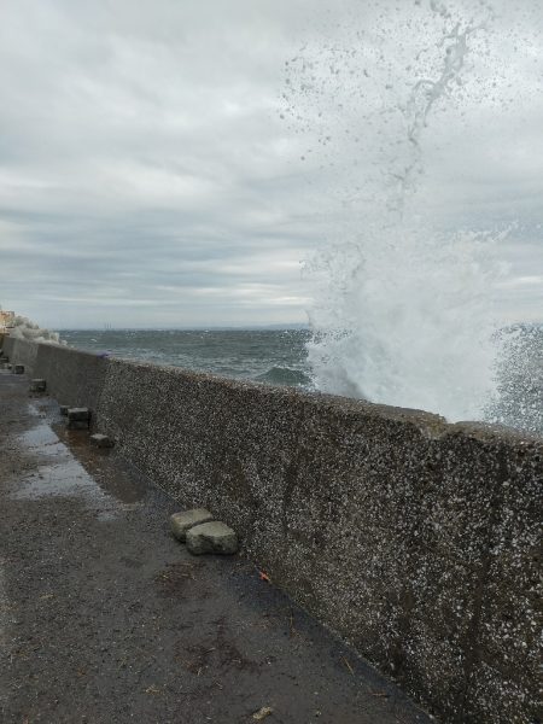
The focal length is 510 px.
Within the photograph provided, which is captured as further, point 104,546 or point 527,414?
point 527,414

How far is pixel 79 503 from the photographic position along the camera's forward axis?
4203 mm

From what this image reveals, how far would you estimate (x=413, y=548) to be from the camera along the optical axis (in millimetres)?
2107

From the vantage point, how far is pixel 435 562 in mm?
2006

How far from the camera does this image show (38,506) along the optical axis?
13.5 ft

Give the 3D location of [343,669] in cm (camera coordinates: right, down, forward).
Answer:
(31, 133, 221)

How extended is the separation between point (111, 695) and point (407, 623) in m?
1.22

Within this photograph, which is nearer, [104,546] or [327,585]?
[327,585]

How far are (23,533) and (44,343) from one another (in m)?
8.85

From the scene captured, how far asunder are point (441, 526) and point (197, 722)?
117 cm

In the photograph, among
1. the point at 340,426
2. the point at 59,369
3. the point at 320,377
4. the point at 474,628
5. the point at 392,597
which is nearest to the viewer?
the point at 474,628

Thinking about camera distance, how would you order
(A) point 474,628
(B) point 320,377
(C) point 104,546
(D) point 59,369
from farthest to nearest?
(B) point 320,377, (D) point 59,369, (C) point 104,546, (A) point 474,628

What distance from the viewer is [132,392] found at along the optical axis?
17.9ft

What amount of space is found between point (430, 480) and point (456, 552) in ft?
0.93

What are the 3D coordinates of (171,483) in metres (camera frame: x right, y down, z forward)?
(-0.84, 1.02, 4.29)

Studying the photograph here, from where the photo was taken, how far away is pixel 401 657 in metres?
2.11

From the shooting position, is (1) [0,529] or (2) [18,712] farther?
(1) [0,529]

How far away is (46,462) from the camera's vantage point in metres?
5.41

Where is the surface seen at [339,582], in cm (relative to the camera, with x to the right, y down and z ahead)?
(33, 106, 246)

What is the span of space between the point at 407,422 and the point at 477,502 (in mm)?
473

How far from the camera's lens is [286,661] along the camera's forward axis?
2248 mm

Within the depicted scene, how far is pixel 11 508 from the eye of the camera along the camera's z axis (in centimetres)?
404

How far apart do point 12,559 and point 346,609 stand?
2.10m
